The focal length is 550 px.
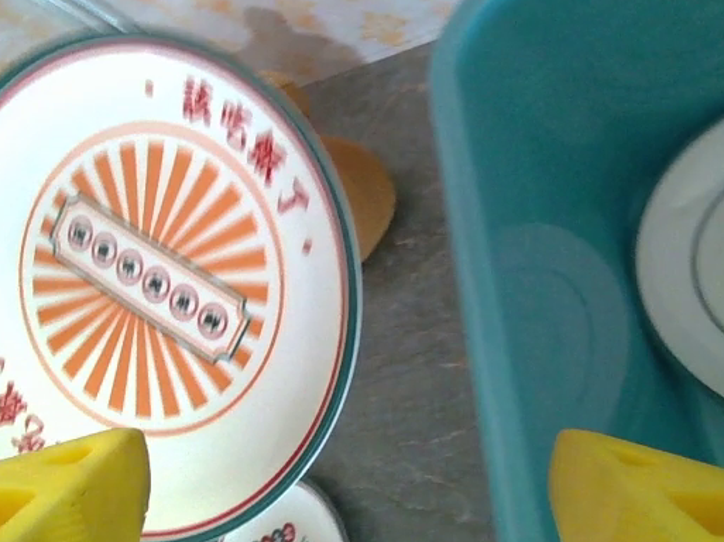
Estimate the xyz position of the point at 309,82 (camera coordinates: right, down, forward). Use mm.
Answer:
(-65, -236, 679)

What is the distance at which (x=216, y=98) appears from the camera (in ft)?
0.613

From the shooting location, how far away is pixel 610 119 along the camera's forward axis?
0.973 ft

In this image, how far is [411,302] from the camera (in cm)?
45.5

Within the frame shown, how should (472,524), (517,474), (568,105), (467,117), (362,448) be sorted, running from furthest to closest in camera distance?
(362,448) > (472,524) > (568,105) > (467,117) > (517,474)

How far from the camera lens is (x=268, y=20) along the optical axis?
1.908 ft

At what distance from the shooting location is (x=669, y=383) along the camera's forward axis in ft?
0.951

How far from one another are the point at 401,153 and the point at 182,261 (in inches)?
13.85

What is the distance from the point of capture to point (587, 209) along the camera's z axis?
0.301 m

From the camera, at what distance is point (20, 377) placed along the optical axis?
215 mm

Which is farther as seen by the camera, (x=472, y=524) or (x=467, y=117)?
(x=472, y=524)

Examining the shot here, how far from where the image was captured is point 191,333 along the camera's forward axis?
0.671 feet

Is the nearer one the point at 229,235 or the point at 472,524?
the point at 229,235

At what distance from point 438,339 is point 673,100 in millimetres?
223

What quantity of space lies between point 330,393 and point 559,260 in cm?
12.7

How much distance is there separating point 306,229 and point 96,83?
0.094m

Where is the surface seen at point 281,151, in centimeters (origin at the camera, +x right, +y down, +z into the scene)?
(-2.7, -4.0, 18.4)

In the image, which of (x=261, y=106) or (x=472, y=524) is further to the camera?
(x=472, y=524)

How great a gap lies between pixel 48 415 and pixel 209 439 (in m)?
0.069

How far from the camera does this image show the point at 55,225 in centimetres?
21.1

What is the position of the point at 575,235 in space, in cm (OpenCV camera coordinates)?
(10.6, -1.8, 27.5)

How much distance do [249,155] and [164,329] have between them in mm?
73

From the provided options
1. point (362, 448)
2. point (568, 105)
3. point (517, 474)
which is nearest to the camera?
point (517, 474)
